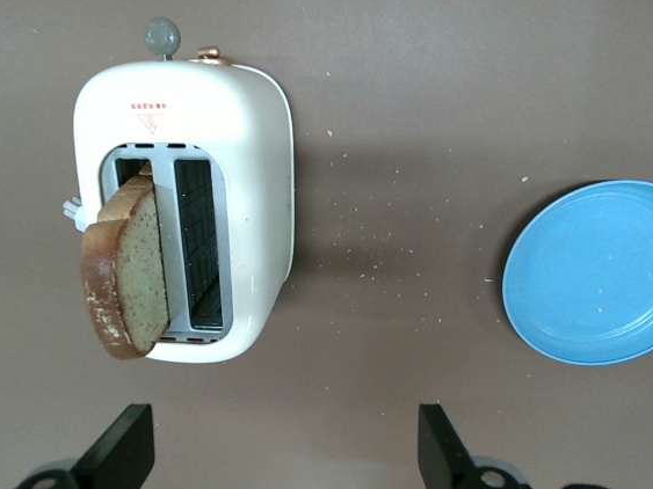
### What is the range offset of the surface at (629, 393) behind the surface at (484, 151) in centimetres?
7.8cm.

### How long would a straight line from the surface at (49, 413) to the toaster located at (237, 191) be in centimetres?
49.3cm.

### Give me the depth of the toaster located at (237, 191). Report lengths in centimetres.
29.8cm.

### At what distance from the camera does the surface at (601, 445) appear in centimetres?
54.3cm.

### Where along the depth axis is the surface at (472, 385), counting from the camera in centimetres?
52.6cm.

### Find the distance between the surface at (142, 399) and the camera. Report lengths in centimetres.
56.6cm.

